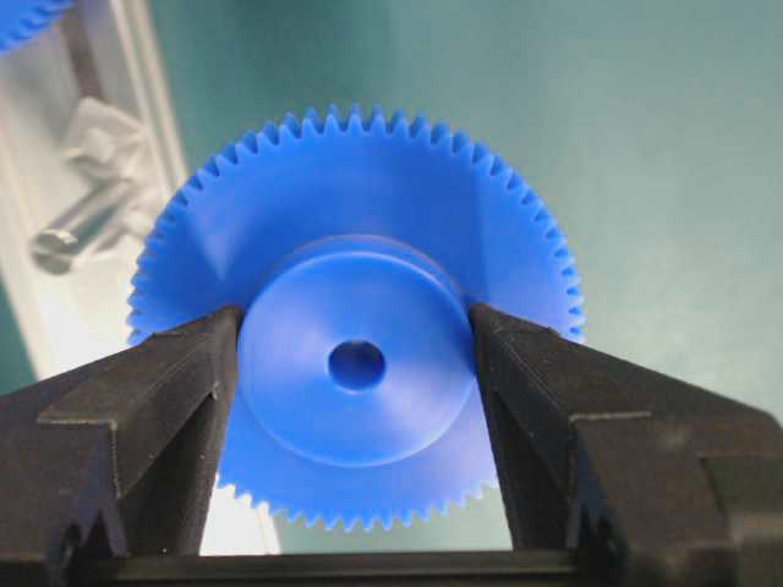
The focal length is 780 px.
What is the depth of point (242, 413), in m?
0.164
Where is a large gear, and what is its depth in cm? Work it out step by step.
Position in the image: (355, 231)
Opposite edges: (241, 493), (457, 132)
Size in pixels = √((457 − 241)² + (493 − 132)²) = 421 px
Actual size ≈ 9.1 cm
Distance from the camera = focal length × actual size ÷ size in pixels = 780 × 9.1 ÷ 421 = 16.9 cm
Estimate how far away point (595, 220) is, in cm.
27.5
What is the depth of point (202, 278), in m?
0.162
